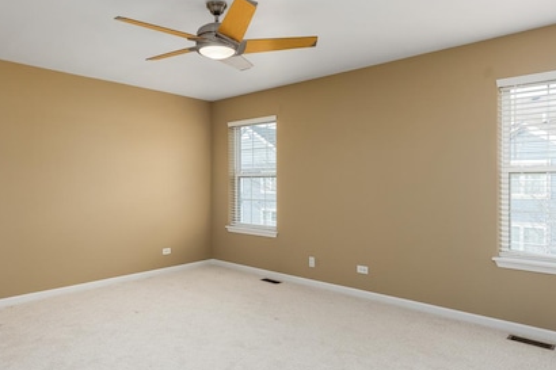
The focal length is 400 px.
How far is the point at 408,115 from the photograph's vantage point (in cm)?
431

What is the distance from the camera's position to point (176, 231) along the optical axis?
5766 mm

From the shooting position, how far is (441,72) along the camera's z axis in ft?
13.5

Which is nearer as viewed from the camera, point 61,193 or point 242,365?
point 242,365

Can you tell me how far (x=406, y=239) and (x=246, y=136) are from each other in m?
2.74

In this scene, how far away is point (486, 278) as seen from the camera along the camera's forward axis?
151 inches

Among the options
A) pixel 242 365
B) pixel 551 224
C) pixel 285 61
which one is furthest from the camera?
pixel 285 61

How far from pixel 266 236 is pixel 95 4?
11.7 ft

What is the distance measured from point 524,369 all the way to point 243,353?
1999 mm

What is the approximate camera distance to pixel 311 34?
11.6 ft

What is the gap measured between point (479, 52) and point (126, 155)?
4.11 meters

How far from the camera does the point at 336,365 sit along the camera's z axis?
294cm

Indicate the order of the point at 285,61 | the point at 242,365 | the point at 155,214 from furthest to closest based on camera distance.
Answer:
1. the point at 155,214
2. the point at 285,61
3. the point at 242,365

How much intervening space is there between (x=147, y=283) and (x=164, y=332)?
169cm

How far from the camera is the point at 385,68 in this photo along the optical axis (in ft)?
14.7

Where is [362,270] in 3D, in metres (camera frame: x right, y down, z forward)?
(0.95, 0.97, 4.66)

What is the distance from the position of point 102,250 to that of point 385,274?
338cm

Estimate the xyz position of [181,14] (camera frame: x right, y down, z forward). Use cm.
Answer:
(-74, -130, 304)

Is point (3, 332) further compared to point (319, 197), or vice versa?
point (319, 197)

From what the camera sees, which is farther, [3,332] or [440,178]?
[440,178]

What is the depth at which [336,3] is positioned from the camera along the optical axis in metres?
2.97

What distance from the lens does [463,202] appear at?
157 inches

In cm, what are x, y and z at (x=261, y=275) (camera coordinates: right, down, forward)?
(-25, 126, 555)
